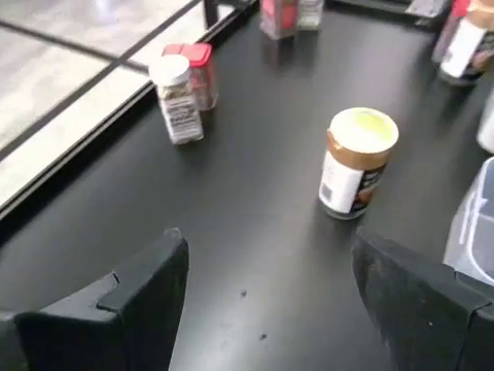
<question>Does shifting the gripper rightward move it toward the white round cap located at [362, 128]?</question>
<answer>yes</answer>
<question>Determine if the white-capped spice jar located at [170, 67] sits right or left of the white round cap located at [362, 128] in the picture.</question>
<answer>left</answer>
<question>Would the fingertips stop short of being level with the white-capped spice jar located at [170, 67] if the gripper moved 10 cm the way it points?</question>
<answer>yes</answer>
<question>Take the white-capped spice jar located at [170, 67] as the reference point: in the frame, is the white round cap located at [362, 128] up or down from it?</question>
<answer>down</answer>
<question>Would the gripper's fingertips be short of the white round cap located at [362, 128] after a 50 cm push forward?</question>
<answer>no</answer>
